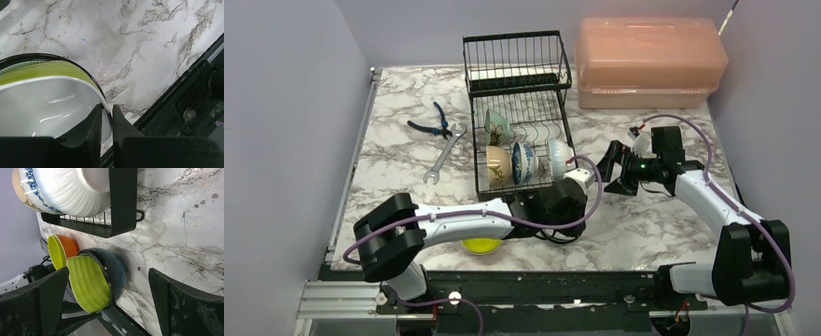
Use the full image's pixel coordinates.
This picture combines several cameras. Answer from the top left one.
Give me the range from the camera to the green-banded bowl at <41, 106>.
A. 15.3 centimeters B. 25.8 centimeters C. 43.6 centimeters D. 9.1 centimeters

A.

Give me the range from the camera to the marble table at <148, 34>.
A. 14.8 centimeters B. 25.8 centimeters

B.

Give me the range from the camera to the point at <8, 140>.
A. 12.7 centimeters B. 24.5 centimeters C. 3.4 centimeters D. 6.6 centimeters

C.

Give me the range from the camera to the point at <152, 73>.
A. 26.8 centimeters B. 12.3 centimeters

A.

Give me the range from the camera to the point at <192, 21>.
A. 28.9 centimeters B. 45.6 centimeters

A.

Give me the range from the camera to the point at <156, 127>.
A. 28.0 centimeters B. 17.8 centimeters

A.

